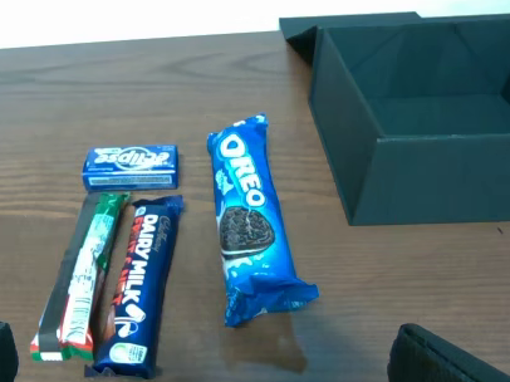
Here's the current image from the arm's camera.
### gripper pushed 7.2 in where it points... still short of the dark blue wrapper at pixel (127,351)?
No.

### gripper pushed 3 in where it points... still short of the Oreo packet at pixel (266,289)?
Yes.

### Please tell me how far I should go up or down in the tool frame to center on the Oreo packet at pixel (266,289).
0.074 m down.

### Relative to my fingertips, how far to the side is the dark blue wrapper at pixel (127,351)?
0.039 m to the left.

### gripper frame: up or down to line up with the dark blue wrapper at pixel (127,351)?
Down.

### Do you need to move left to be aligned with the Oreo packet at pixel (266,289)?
No.

